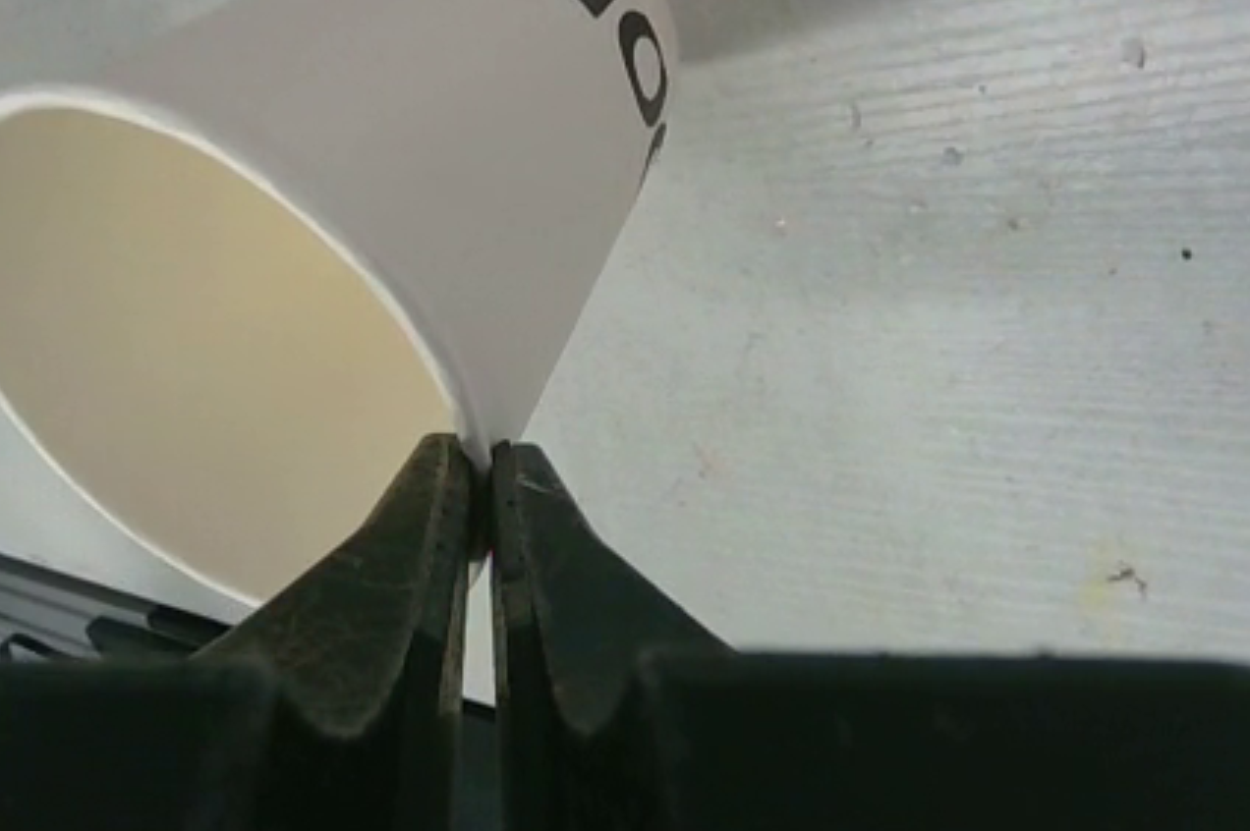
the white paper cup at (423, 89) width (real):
2.5 inches
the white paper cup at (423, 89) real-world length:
4.8 inches
